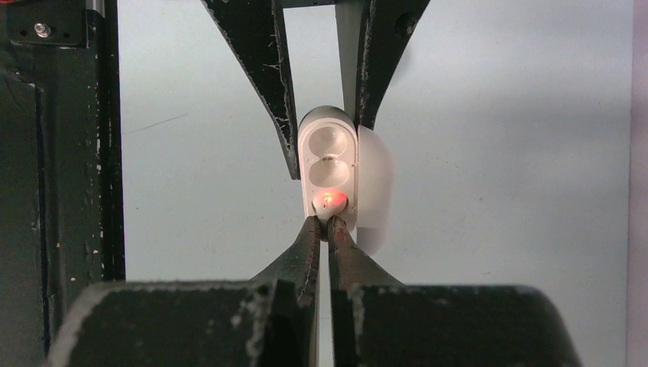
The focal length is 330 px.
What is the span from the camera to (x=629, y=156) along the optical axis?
493mm

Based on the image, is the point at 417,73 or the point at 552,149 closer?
the point at 417,73

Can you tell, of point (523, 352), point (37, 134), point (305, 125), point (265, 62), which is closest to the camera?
point (523, 352)

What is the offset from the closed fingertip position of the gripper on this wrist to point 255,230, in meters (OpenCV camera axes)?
(-0.086, 0.038, 0.253)

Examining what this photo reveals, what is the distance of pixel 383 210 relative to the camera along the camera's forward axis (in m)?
0.131

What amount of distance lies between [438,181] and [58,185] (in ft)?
1.489

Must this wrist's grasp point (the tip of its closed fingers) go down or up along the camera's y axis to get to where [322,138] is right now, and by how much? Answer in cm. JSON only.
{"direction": "up", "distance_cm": 3.6}

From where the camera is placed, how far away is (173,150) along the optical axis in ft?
1.256

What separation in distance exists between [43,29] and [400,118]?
41.4 cm

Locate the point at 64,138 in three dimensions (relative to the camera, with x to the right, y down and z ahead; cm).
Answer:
(-29.1, -5.1, 36.1)

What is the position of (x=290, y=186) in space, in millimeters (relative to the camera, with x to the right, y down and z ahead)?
(-44, 2, 407)

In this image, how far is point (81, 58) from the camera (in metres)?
0.360

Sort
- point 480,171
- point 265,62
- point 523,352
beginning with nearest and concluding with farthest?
point 523,352, point 265,62, point 480,171

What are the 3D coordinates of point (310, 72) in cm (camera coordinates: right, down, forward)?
(-2.0, -13.9, 40.6)

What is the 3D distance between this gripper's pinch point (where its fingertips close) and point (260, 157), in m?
0.267

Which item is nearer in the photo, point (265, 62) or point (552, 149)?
point (265, 62)

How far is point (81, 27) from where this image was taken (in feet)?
1.171

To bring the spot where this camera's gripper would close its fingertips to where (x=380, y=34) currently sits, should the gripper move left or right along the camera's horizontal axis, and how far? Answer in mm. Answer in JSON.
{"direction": "right", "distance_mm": 18}

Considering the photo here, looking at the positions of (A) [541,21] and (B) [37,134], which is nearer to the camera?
(B) [37,134]

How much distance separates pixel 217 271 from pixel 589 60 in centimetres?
59.4

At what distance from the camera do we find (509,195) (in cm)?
45.9

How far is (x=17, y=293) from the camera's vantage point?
35.6 centimetres

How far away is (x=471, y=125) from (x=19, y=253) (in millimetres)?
561

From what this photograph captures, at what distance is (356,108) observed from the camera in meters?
0.130

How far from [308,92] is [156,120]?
181mm

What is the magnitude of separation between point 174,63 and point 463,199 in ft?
1.321

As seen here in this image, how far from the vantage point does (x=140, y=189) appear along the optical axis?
1.244ft
